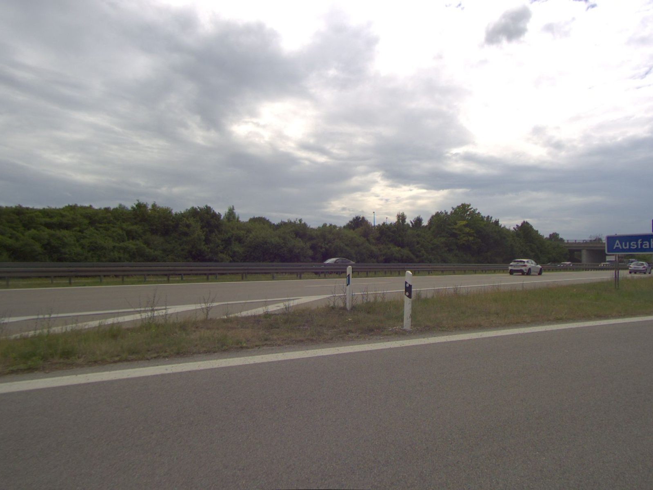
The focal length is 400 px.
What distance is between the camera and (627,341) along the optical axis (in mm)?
6808

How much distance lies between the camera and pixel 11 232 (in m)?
30.7

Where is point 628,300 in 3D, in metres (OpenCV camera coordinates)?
(9.69, 1.72, 12.98)

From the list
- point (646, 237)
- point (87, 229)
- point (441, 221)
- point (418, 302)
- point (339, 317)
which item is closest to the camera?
point (339, 317)

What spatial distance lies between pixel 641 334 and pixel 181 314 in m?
8.61

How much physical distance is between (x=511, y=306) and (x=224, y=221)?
40662 millimetres

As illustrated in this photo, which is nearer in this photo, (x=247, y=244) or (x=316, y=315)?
(x=316, y=315)

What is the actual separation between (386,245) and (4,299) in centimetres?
5621

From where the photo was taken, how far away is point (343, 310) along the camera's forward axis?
30.2 ft

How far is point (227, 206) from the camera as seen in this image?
53078mm

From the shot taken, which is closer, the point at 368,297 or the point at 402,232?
the point at 368,297

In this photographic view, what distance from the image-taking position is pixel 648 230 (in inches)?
787

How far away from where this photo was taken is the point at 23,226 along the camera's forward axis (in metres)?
33.5

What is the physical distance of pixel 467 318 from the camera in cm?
854

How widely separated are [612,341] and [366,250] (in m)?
50.6

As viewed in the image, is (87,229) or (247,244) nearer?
(87,229)

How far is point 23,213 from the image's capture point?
33309mm

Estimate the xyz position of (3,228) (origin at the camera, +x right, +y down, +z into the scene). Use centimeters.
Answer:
(-2438, -118, 3008)

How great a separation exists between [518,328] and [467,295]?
5044mm

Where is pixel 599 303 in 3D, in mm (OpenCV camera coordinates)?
(8226, 1699, 12178)

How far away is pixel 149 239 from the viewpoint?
124 feet

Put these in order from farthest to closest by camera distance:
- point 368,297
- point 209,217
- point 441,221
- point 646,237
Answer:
1. point 441,221
2. point 209,217
3. point 646,237
4. point 368,297

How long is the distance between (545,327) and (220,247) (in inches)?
1487
